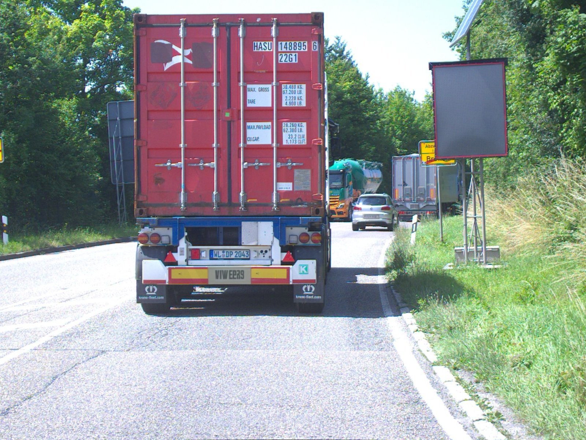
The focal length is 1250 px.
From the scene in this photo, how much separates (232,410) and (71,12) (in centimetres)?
5266

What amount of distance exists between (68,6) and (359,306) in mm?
42107

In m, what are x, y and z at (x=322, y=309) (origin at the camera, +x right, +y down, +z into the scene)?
(0.36, 1.10, 15.48)

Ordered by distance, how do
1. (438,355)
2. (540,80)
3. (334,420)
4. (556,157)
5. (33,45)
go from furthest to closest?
(33,45) > (556,157) > (540,80) > (438,355) > (334,420)

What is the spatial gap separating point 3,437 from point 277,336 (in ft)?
20.0

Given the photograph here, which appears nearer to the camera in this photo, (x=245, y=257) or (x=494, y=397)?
(x=494, y=397)

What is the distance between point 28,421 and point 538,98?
22782mm

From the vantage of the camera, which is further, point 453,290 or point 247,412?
point 453,290

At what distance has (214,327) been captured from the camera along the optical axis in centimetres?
1482

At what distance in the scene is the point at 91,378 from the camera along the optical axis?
10.5 meters

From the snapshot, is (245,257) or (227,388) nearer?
(227,388)

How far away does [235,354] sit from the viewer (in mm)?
12134

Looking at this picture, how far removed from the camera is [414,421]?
338 inches

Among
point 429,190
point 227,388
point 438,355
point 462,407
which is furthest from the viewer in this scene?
point 429,190

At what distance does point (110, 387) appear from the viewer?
10052 millimetres

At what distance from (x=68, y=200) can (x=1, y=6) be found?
29.7 ft

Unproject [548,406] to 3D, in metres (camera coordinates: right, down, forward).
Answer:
(1.79, 1.30, 8.81)

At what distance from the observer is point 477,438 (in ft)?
26.4

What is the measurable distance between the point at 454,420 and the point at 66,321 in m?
7.74

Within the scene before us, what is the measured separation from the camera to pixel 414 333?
14351 mm

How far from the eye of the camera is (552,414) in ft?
27.2

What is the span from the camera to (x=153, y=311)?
51.1 feet

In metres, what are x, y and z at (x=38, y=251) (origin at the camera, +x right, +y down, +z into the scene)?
(-6.77, 0.83, 33.29)
